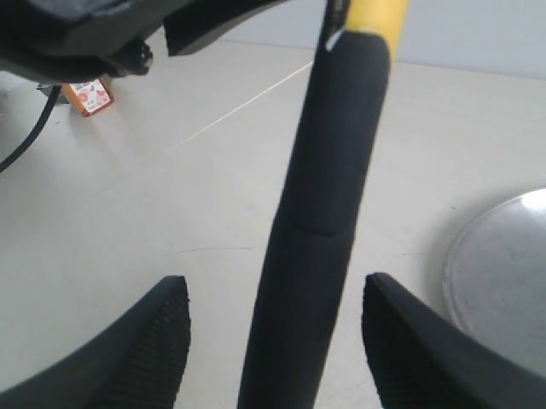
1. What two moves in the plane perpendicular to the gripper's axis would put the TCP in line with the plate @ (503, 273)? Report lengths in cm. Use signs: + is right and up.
(16.9, -9.2)
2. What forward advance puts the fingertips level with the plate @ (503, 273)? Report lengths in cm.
16.5
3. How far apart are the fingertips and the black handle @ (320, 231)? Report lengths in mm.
42
